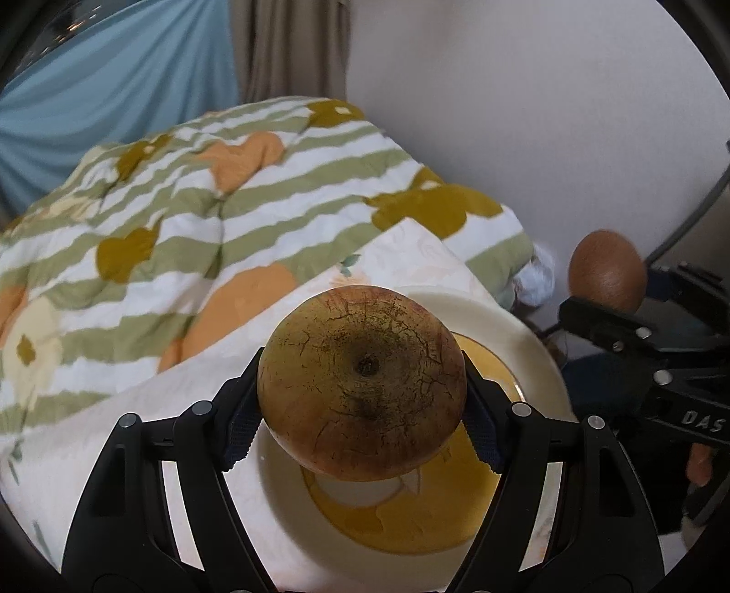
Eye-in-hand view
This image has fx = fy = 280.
**I want to know how far the apple at column 363, row 383 is from the camera. Measure in inches. Leave out the unit.**
2.7

**I want to know how far the pale cloth at column 139, row 408 is from the camera. Measure in inches. Leave out the unit.**
5.8

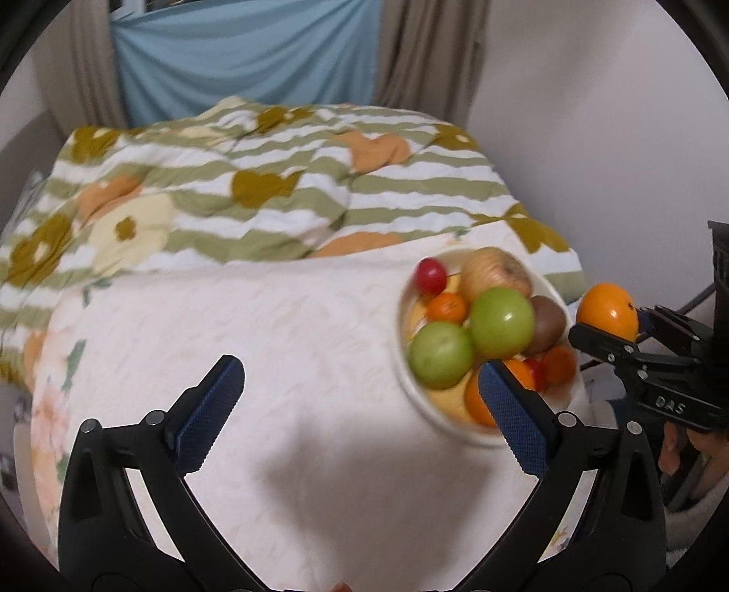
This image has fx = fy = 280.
**I want to know how far the kiwi at column 547, row 324 is from the camera. Measure in inches. Leave out the unit.**
8.6

**I want to know how far the pale floral cloth at column 283, row 364 is from the camera. Measure in inches. Leave out the unit.**
8.8

